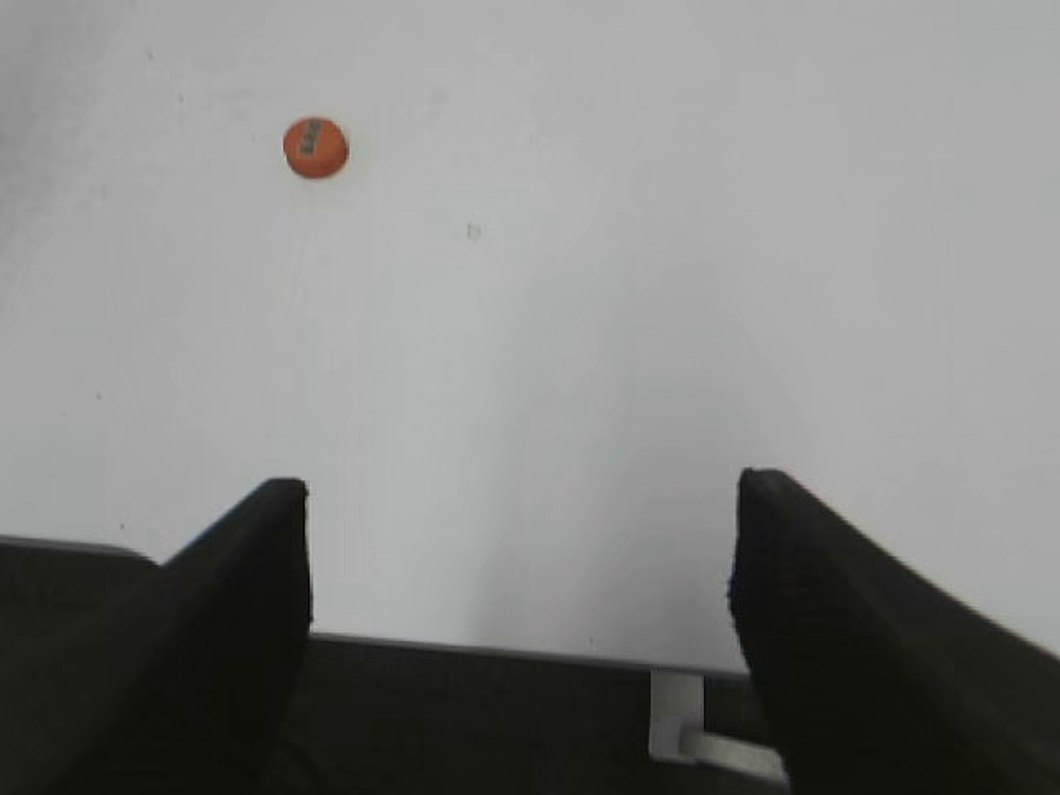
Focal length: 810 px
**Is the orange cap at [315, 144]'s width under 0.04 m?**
Yep.

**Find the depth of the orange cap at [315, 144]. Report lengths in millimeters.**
About 380 mm.

